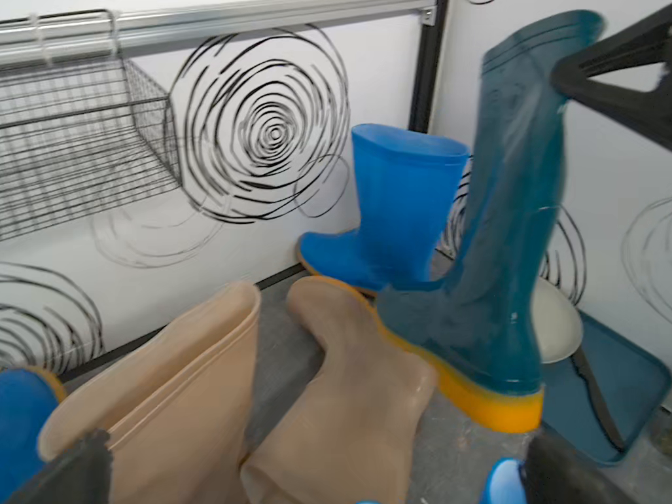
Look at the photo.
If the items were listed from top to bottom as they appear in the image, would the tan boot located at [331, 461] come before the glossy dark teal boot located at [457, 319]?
No
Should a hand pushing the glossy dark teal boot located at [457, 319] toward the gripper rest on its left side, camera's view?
No
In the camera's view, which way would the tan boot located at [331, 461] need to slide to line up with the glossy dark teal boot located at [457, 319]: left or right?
Right
